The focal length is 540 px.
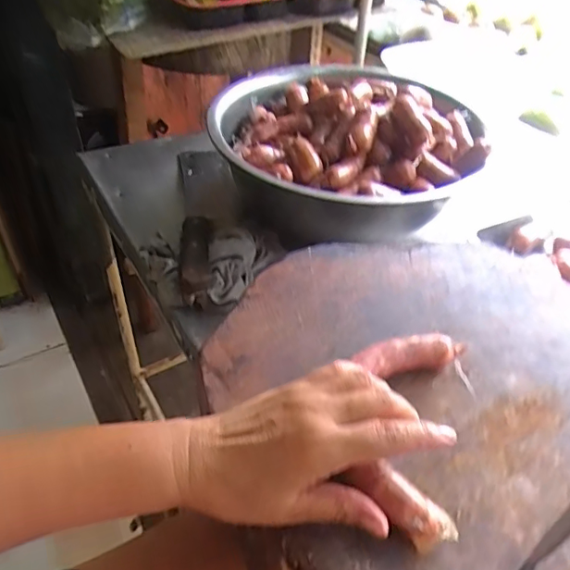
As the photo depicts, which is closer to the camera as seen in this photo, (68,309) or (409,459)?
(409,459)

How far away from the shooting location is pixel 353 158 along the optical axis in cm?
64.1

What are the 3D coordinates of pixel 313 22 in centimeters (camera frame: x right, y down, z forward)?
(5.4, -50.0, 102.5)

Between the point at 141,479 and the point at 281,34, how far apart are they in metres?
0.919

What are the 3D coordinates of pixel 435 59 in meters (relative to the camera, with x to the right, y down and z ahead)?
(0.285, -0.426, 1.018)

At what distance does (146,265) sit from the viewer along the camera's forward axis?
66.5 centimetres

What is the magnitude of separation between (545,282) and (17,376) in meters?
1.283

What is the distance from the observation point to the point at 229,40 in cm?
93.0

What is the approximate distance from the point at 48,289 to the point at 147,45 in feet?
2.887

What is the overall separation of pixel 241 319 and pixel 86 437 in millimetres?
165

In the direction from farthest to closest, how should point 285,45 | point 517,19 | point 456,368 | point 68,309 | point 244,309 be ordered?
1. point 68,309
2. point 517,19
3. point 285,45
4. point 244,309
5. point 456,368

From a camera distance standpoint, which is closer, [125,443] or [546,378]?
[125,443]

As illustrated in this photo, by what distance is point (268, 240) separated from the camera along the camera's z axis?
685 mm

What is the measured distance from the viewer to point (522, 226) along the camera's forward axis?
71.1 centimetres

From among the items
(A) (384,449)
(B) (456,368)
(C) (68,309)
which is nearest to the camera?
(A) (384,449)

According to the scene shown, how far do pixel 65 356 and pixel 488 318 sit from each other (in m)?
1.145

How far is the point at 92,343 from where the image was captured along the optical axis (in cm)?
163.5

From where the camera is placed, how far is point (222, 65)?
39.96 inches

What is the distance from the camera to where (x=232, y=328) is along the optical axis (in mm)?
453

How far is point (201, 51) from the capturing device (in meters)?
0.914

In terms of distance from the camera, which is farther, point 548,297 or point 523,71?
point 523,71

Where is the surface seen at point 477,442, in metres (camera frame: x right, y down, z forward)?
(0.137, 0.112, 0.383)

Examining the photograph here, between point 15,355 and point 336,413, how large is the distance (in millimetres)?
1289
